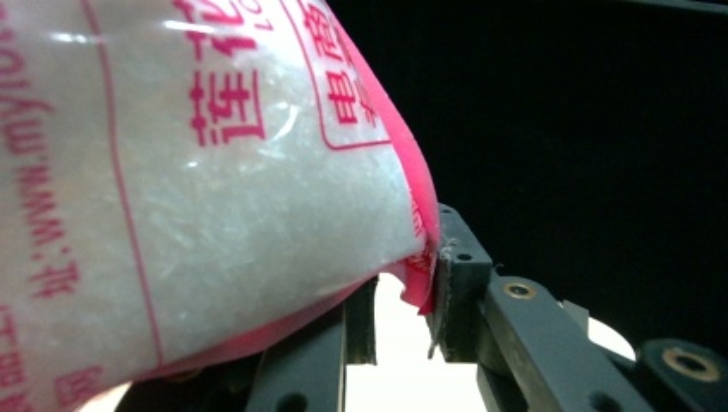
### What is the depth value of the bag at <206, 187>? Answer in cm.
5.0 cm from the camera.

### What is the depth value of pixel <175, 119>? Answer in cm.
4.9 cm from the camera.

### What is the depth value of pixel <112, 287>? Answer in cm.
4.5 cm from the camera.

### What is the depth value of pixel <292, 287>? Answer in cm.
5.8 cm from the camera.

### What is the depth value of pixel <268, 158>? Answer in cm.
5.4 cm from the camera.

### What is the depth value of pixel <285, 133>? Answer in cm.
5.6 cm from the camera.

